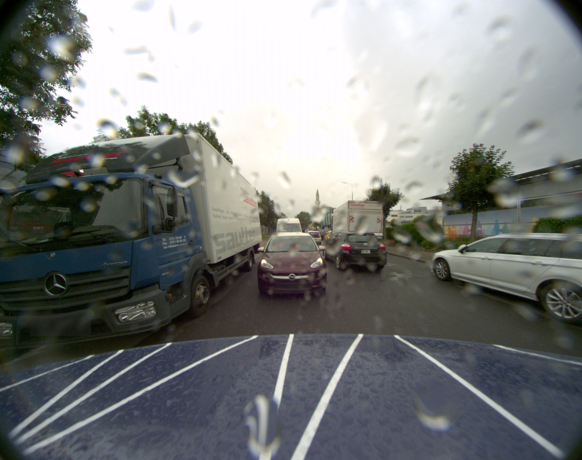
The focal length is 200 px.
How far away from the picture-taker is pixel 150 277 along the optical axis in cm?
267

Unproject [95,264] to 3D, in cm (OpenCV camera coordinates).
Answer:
(-234, 38, 243)

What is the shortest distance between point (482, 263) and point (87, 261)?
24.2 ft

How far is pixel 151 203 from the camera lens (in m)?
3.93

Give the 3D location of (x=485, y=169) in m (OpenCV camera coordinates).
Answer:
(10.13, -3.32, 10.73)

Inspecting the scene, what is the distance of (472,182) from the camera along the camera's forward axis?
11489 millimetres

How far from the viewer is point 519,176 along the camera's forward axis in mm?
13503

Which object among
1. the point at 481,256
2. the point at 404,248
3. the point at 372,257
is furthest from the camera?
the point at 404,248

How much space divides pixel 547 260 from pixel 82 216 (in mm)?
8558

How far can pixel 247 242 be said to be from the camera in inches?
287

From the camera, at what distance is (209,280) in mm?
4242

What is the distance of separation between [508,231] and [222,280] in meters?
21.2

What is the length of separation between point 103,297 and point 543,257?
694 centimetres

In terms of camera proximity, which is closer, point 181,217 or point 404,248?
point 181,217

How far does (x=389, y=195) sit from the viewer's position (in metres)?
23.0

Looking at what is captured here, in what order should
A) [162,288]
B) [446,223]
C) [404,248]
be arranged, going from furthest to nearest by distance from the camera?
[446,223] > [404,248] > [162,288]

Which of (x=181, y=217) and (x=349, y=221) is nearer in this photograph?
(x=181, y=217)

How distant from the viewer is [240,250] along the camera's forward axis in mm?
6372

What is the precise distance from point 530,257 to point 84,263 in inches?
278

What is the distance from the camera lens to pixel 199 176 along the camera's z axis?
4.14m

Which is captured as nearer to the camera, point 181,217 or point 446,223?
point 181,217

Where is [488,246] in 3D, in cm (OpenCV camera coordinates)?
(471, 33, 490)

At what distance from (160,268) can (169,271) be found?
170 millimetres
